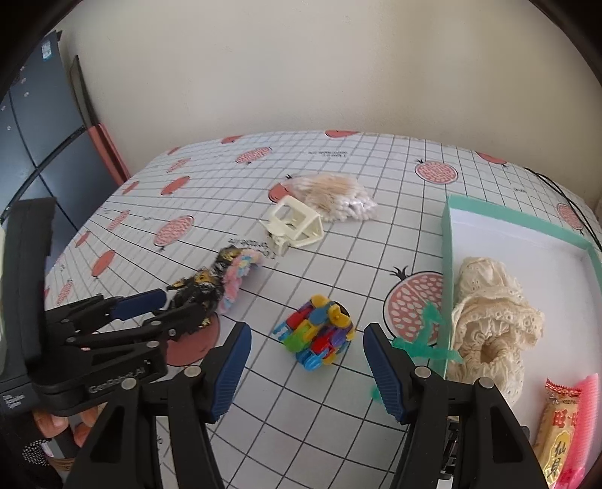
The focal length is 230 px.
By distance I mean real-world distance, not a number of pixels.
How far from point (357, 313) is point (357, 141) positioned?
1.062 feet

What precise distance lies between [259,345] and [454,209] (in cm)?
21.8

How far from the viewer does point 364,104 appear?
14.96 inches

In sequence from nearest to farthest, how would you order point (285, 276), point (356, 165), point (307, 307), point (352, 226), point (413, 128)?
point (307, 307) < point (285, 276) < point (352, 226) < point (356, 165) < point (413, 128)

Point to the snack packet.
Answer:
[556,440]

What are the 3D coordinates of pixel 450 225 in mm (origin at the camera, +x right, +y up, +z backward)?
(120, 33, -161)

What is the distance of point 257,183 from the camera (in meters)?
0.321

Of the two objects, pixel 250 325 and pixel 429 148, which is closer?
pixel 250 325

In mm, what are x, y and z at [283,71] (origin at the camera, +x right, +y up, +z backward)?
(-50, 438, -384)

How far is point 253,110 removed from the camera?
49.6 centimetres

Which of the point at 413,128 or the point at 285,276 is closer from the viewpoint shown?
the point at 285,276

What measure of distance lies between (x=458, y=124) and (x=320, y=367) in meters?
0.475

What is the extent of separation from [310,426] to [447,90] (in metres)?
0.522

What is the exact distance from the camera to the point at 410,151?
31.1 centimetres

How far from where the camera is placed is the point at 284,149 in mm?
385

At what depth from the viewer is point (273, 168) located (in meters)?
0.343

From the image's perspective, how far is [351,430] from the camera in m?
0.116

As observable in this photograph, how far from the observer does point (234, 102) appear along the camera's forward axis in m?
0.496
